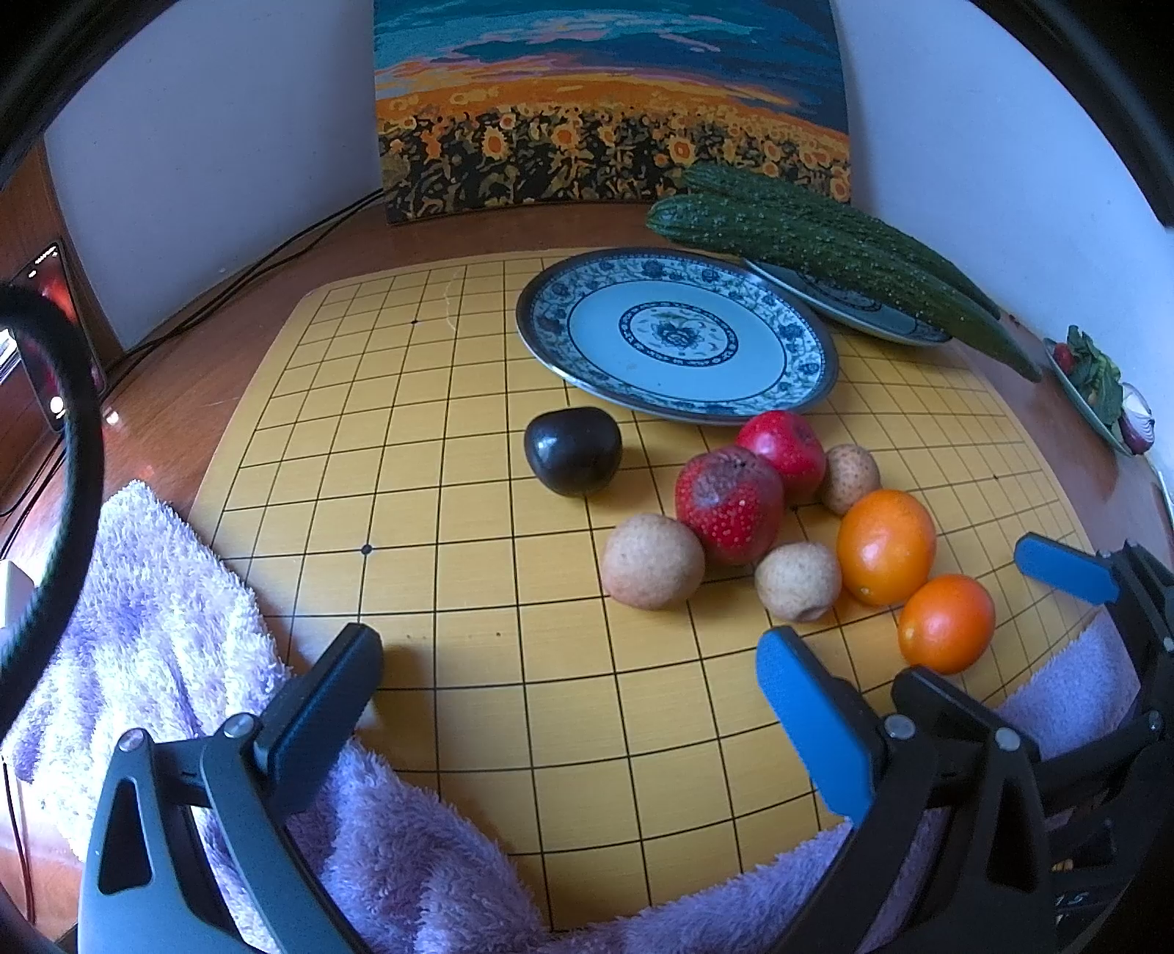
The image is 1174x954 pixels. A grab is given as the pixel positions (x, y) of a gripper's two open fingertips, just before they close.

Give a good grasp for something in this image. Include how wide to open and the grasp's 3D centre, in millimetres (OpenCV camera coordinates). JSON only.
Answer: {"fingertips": [[661, 478], [813, 664]], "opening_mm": 72, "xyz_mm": [46, 18, 119]}

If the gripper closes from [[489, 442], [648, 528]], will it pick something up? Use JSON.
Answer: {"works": false, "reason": "blocked"}

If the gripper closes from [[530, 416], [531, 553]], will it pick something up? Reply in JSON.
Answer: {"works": true}

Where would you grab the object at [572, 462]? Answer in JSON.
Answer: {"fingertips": [[480, 489], [661, 458]]}

